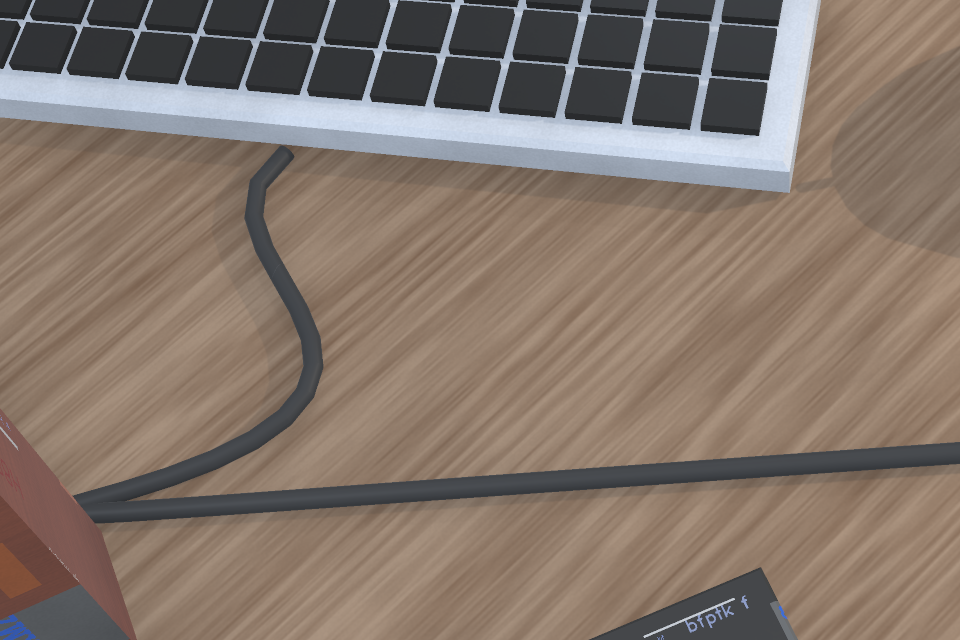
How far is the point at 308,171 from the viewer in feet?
1.732

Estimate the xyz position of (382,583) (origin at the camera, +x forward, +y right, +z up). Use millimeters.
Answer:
(459, -25, -67)

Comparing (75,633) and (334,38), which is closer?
(75,633)

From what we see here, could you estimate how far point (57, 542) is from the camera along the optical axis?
0.415 meters

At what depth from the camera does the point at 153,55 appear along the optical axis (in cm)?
53.7

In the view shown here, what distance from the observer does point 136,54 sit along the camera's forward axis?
538 mm

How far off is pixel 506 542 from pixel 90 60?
0.651 feet

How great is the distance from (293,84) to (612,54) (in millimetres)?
92

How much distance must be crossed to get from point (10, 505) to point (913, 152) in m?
0.262

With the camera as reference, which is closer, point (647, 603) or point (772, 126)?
point (647, 603)

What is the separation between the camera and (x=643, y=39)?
0.516m

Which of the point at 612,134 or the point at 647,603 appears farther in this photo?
the point at 612,134

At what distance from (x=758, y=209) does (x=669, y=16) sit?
2.51 inches

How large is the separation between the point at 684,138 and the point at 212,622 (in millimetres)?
181

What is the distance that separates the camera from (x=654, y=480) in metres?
0.458

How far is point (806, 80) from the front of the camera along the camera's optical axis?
0.509 m

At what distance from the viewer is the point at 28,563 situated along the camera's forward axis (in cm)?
40.4

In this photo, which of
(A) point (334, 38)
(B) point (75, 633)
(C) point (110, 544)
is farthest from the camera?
(A) point (334, 38)

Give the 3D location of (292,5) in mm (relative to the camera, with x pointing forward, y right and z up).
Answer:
(538, -56, 94)

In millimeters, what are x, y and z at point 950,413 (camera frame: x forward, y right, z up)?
(459, 119, -24)

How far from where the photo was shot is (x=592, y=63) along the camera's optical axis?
1.683 feet

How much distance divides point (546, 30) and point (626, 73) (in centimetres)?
2.9

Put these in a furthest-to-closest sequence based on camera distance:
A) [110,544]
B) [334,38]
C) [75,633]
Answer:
[334,38], [110,544], [75,633]
